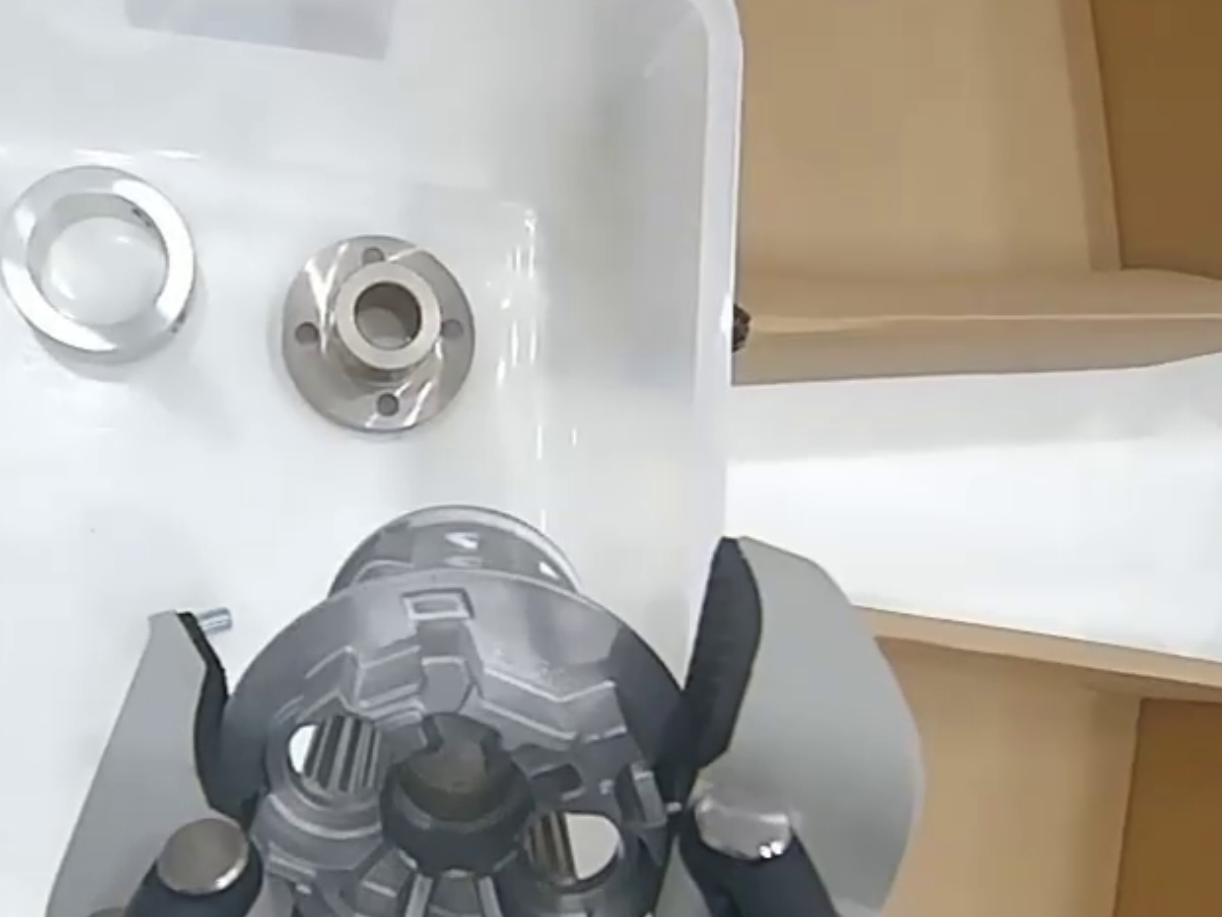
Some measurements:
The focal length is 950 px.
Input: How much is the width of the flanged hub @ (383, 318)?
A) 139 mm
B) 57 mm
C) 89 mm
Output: B
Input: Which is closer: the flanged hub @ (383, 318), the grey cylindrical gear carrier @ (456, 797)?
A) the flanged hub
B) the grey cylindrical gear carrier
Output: B
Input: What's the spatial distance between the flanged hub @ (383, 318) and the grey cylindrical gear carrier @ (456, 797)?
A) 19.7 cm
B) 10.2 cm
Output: A
